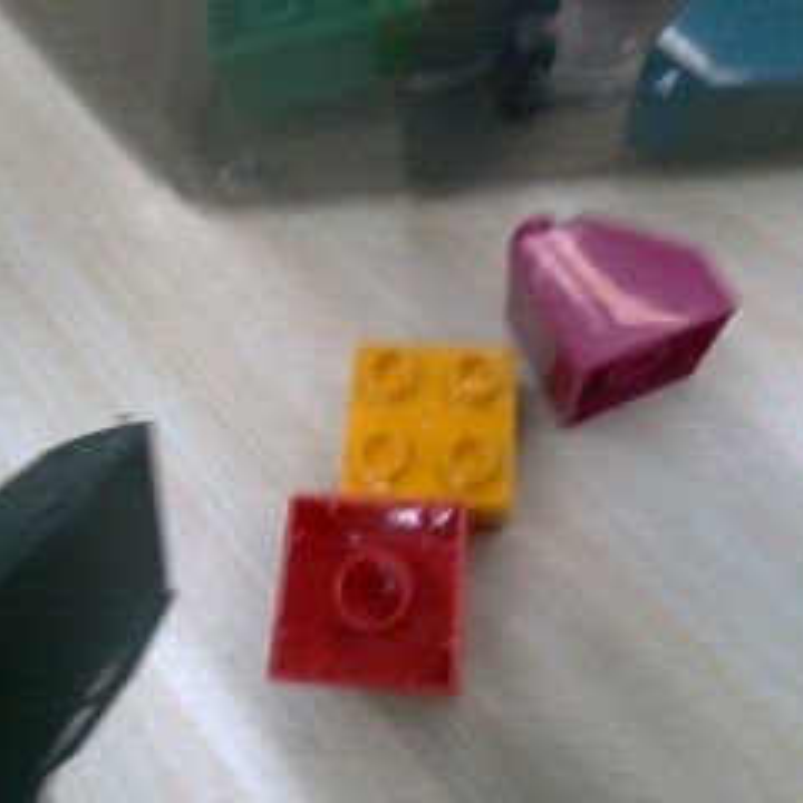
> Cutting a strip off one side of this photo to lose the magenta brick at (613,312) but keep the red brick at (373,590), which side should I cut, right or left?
Right
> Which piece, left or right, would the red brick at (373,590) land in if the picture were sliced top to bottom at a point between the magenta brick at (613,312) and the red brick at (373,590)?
Left
